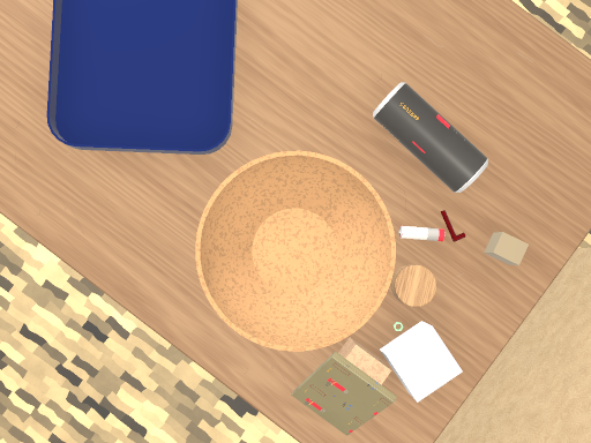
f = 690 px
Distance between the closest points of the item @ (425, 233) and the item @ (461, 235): 0.6cm
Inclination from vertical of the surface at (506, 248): 90°
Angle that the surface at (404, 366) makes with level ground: 1°
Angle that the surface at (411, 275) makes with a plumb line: 90°
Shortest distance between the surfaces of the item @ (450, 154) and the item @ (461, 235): 2.5cm
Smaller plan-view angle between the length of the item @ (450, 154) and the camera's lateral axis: 43°
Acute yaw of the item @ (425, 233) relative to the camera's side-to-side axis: 5°
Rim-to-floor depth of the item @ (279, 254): 6.8cm
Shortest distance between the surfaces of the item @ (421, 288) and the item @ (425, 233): 2.9cm
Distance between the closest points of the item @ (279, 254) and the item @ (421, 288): 2.7cm
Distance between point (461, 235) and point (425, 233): 4.4cm
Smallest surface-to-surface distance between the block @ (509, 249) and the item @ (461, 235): 2.7cm
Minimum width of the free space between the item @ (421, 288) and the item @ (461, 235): 4.7cm
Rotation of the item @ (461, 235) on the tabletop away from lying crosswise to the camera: 67°
